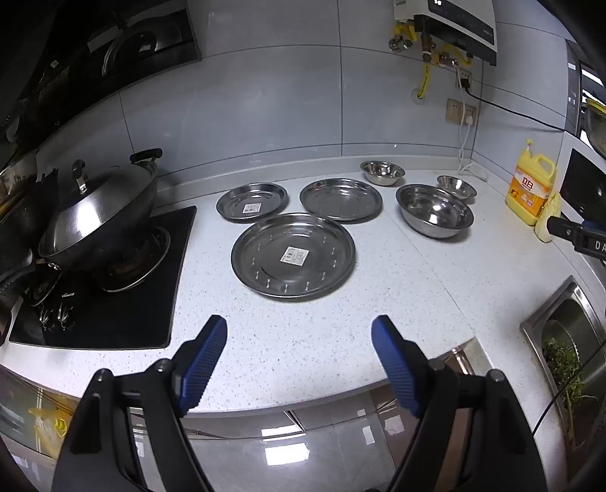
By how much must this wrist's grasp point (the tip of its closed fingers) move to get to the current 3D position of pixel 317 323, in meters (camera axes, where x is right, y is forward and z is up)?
(0.024, 0.171, -0.056)

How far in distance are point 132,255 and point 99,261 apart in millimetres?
95

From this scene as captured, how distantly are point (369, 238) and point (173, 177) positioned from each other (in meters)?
0.507

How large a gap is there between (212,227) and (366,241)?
0.328 meters

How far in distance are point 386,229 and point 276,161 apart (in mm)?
338

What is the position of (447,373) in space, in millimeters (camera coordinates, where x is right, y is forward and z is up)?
(53, 63, -42)

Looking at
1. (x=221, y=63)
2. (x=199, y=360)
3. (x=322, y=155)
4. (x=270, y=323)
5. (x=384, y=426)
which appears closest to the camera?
(x=199, y=360)

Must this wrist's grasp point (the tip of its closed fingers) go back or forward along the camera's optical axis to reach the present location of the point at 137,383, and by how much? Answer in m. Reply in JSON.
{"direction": "back", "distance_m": 0.071}

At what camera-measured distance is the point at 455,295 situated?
31.9cm

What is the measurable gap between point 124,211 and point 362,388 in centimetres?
41.4

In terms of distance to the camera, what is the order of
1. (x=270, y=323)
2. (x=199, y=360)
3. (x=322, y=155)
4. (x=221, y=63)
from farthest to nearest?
(x=322, y=155)
(x=221, y=63)
(x=270, y=323)
(x=199, y=360)

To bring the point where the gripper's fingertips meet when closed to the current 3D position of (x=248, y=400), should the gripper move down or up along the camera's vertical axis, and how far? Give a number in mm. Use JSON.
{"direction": "down", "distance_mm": 130}

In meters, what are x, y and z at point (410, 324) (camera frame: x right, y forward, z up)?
(0.154, 0.289, -0.097)

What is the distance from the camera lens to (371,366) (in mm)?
250

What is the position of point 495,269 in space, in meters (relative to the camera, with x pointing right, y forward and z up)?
(0.413, 0.363, -0.031)

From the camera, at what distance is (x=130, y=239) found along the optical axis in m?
0.342

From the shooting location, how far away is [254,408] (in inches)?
8.54

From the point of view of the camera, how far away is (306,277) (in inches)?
14.14

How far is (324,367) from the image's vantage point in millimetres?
254

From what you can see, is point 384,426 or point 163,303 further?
point 384,426

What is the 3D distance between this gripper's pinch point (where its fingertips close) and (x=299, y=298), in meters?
0.205

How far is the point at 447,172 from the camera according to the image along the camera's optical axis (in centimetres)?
71.2

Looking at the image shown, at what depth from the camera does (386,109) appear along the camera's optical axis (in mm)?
549

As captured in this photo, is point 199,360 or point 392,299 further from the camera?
point 392,299

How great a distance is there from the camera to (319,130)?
558mm

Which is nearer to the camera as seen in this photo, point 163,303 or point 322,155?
point 163,303

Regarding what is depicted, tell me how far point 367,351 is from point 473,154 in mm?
927
